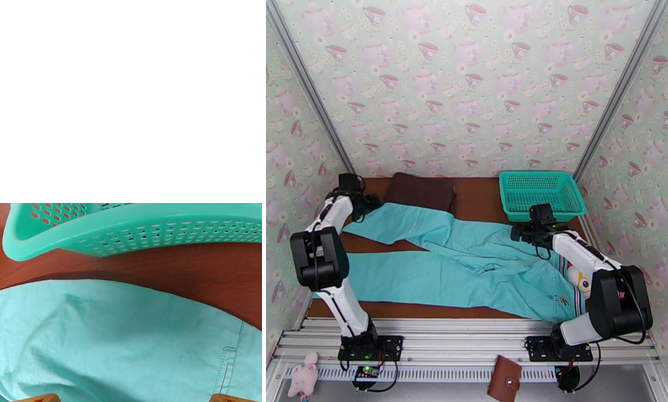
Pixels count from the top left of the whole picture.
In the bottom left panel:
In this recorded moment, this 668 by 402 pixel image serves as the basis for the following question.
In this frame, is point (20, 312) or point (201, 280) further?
point (20, 312)

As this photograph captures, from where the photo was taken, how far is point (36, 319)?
18.8 centimetres

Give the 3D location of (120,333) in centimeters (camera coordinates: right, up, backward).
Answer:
(-1.1, -2.9, -16.3)

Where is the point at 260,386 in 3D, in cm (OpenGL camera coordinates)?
(14.3, -9.0, -13.1)

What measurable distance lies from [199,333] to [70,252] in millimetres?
171

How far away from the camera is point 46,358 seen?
16.0 centimetres

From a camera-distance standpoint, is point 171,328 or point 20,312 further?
point 20,312

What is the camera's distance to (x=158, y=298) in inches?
6.42

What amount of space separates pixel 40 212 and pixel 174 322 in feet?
0.53

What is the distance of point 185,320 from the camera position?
6.21 inches

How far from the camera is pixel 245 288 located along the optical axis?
0.15 m

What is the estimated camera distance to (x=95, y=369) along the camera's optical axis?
159 mm

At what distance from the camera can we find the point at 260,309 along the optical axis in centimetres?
14.8

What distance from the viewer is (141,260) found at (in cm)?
17.9

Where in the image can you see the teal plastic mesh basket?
(143,223)

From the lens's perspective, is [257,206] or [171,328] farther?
[171,328]

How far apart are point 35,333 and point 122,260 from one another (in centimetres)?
12.6

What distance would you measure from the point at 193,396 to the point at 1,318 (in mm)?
275
